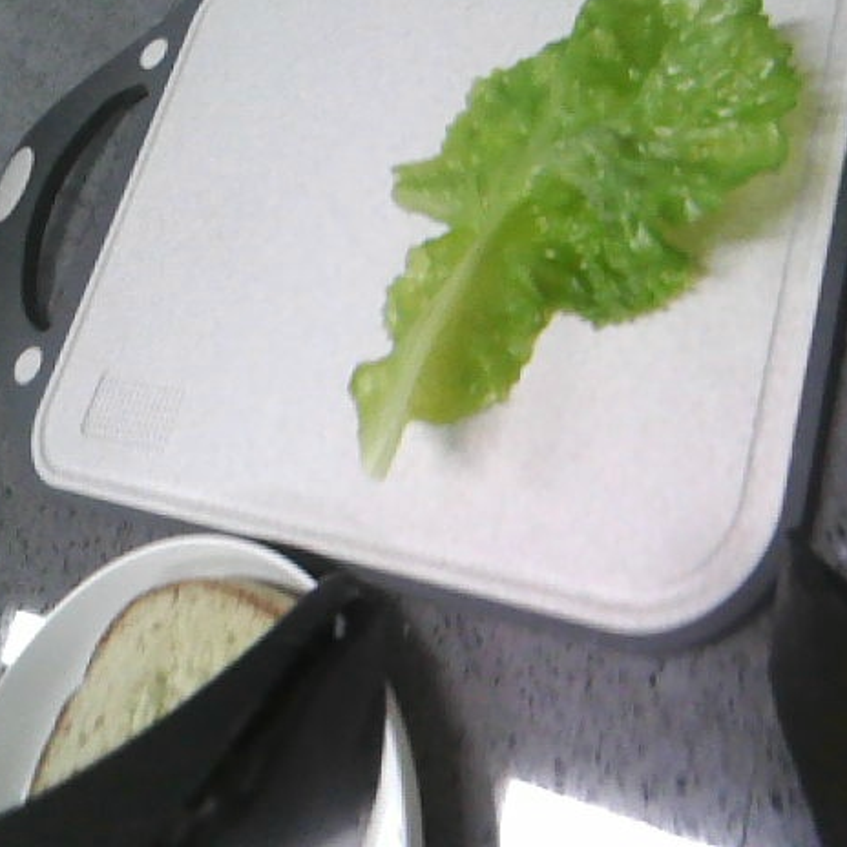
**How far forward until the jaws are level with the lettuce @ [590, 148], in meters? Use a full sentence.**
Along the tool axis, the lettuce @ [590, 148] sits beyond the tool tip by 0.159 meters.

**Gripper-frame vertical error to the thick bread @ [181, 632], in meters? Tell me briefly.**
It's 0.078 meters down in the gripper's frame.

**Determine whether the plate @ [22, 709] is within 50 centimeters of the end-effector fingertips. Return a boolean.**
True

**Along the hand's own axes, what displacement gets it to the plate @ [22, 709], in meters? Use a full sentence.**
Move the gripper 0.181 meters left, 0.135 meters down and 0.146 meters forward.

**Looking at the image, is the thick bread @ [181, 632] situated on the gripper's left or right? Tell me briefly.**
The thick bread @ [181, 632] lies to the gripper's left.

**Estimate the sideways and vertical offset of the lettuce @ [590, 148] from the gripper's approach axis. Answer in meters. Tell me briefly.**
Shift 0.006 meters right and 0.045 meters up.

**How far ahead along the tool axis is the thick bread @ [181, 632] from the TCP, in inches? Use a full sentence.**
The along-axis distance from the fingertips to the thick bread @ [181, 632] works out to 4.3 inches.

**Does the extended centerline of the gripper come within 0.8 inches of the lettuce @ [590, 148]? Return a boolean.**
False

